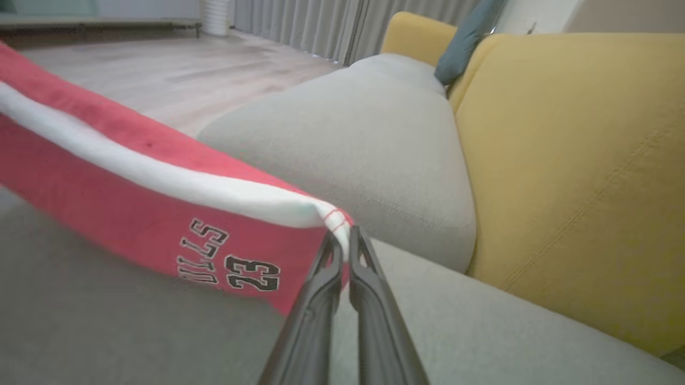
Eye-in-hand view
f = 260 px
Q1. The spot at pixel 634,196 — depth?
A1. About 275 millimeters.

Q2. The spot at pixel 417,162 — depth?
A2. About 536 millimeters.

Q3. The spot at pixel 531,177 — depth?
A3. About 405 millimeters.

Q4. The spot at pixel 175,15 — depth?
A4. About 2203 millimeters.

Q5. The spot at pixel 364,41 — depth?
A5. About 3123 millimeters.

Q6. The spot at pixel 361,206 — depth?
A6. About 439 millimeters.

